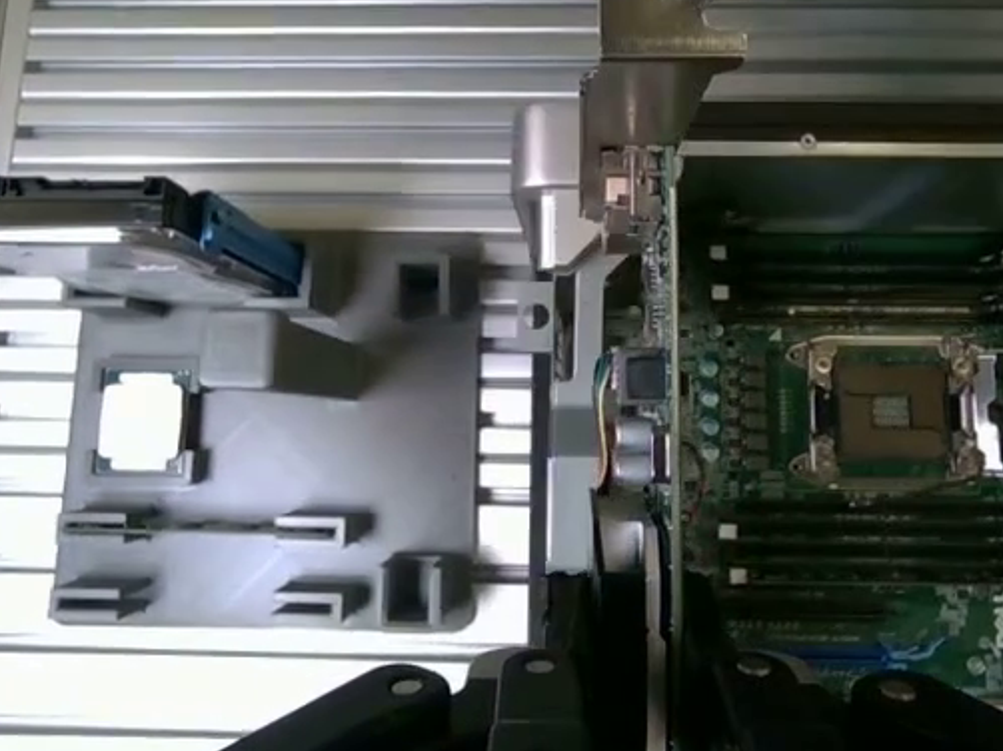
How wide must the gripper open to fit around the CPU socket? Reply in plain English. Looks like 3.2 inches.
